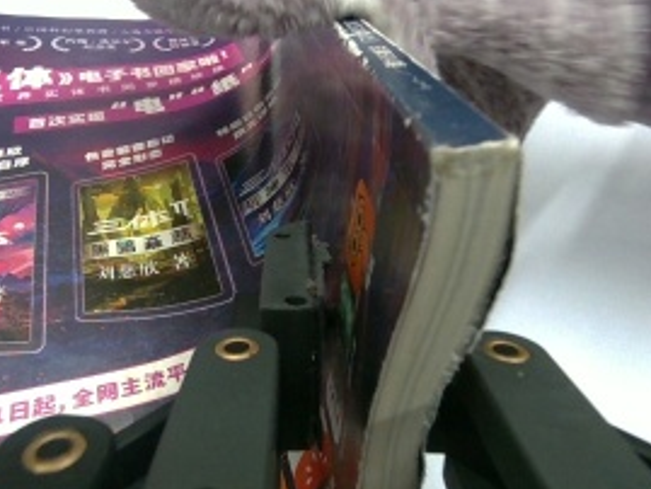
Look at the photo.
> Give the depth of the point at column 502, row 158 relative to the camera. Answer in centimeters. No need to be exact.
5
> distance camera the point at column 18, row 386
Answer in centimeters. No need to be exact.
11
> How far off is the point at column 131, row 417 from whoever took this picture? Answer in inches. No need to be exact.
4
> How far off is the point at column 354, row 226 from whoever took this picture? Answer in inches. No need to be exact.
3
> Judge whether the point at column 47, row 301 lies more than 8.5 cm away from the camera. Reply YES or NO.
YES
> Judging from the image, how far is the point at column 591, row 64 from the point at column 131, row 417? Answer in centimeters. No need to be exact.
12
